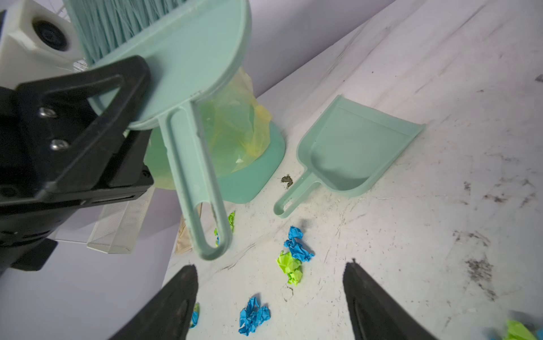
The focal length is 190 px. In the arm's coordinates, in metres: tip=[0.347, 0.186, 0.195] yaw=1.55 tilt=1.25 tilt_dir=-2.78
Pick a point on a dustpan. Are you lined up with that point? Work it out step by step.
Dustpan: pixel (355, 139)
Going straight down, the gripper lands at: (396, 289)
Error right in the image ≈ 0.011 m (measured parallel to the ground, though from here the point appears left of the landing spot)
Error up in the image ≈ 0.179 m
Image right, in the arm's axes = (cos(yaw), sin(yaw)) = (cos(1.55), sin(1.55)) = (0.021, 1.000)
Image up, in the arm's axes = (-sin(yaw), cos(yaw)) = (-1.000, 0.021)
Move = error right × image right + error up × image up = 0.011 × (0.021, 1.000) + 0.179 × (-1.000, 0.021) = (-0.179, 0.015) m
Target = tip + move = (0.347, 0.186) + (-0.179, 0.015) = (0.168, 0.201) m
Distance to move = √((-0.179)² + 0.015²) = 0.180 m
Lined up (within 0.02 m)? 0.180 ≥ 0.02, so no
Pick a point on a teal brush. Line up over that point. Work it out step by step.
Teal brush: pixel (189, 37)
Going straight down, the gripper lands at: (396, 289)
Error right in the image ≈ 0.013 m (measured parallel to the ground, though from here the point appears left of the landing spot)
Error up in the image ≈ 0.105 m
Image right, in the arm's axes = (cos(yaw), sin(yaw)) = (cos(1.55), sin(1.55)) = (0.021, 1.000)
Image up, in the arm's axes = (-sin(yaw), cos(yaw)) = (-1.000, 0.021)
Move = error right × image right + error up × image up = 0.013 × (0.021, 1.000) + 0.105 × (-1.000, 0.021) = (-0.105, 0.015) m
Target = tip + move = (0.347, 0.186) + (-0.105, 0.015) = (0.242, 0.201) m
Distance to move = √((-0.105)² + 0.015²) = 0.106 m
Lined up before moving (within 0.02 m)? 0.106 ≥ 0.02, so no
